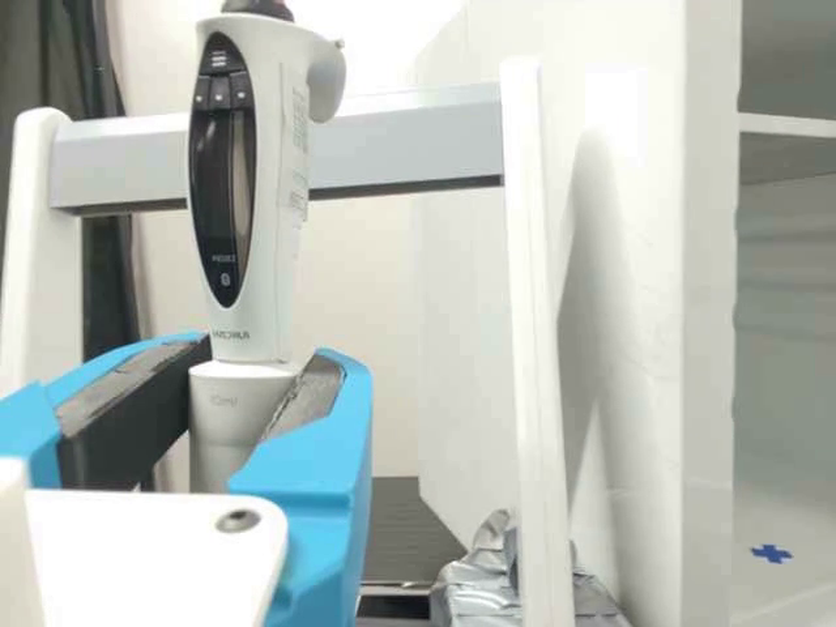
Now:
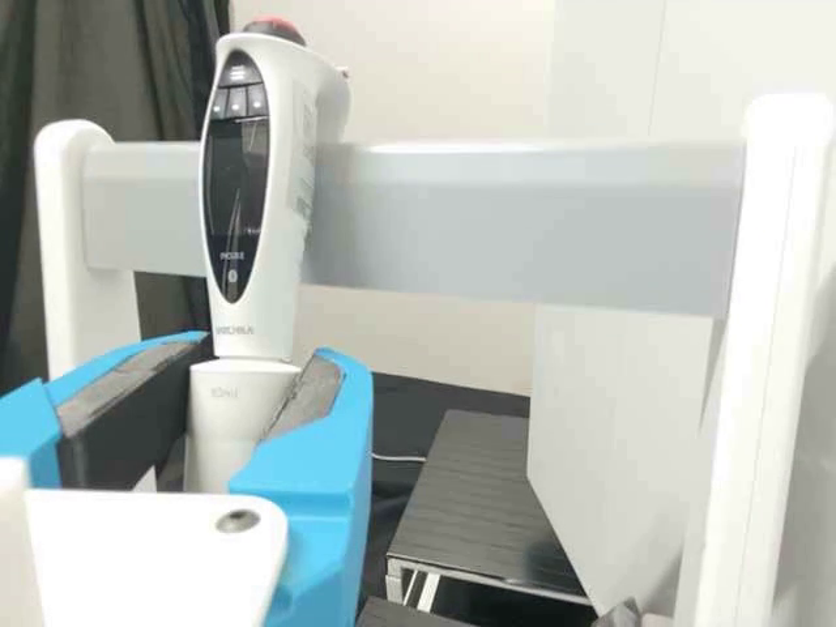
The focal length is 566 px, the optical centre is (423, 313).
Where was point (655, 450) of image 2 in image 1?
[504, 373]
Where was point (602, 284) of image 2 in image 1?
[432, 167]
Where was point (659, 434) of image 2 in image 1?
[504, 359]
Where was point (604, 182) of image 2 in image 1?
[425, 107]
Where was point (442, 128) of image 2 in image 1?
[329, 248]
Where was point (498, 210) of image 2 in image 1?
[364, 131]
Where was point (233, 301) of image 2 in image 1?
moved
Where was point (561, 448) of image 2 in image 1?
[444, 441]
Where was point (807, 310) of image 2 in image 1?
[541, 158]
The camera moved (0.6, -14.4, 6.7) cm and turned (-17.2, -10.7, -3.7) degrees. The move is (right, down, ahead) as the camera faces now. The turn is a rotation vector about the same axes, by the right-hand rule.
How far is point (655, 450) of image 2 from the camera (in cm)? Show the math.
Same point in image 1: (504, 373)
Lens distortion: small
Without the rotation = (504, 373) rotated by (17.2, 10.7, 3.7) degrees = (620, 209)
Parallax in y = 209 − 450 = -241 px
Pixels from centre = 209 − 313 = -104 px
Depth = (focal length × move down − pixels from centre × move ahead) / parallax = (566 × (-14.4) − (-104) × 6.7) / (-241) = (-8150.4 − (-696.8)) / (-241) = -7453.6 / (-241) = 30.9 cm
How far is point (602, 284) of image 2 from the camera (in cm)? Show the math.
Same point in image 1: (432, 167)
Lens distortion: small
Without the rotation = (432, 167) rotated by (17.2, 10.7, 3.7) degrees = (566, -38)
Parallax in y = -38 − 284 = -322 px
Pixels from centre = -38 − 313 = -351 px
Depth = (focal length × move down − pixels from centre × move ahead) / parallax = (566 × (-14.4) − (-351) × 6.7) / (-322) = (-8150.4 − (-2351.7)) / (-322) = -5798.7 / (-322) = 18.0 cm
